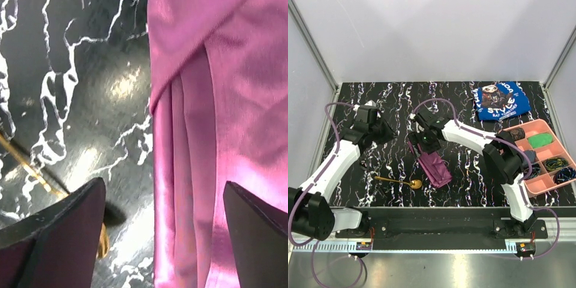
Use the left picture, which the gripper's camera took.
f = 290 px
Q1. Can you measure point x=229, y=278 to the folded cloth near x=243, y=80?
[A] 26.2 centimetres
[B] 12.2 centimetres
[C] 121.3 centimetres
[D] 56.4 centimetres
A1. [B]

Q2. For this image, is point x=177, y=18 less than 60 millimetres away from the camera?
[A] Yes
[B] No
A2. [B]

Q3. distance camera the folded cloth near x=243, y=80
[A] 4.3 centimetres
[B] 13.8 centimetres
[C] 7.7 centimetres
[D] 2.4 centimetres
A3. [B]

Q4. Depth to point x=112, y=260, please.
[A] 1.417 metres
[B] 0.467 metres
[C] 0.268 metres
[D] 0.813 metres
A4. [C]

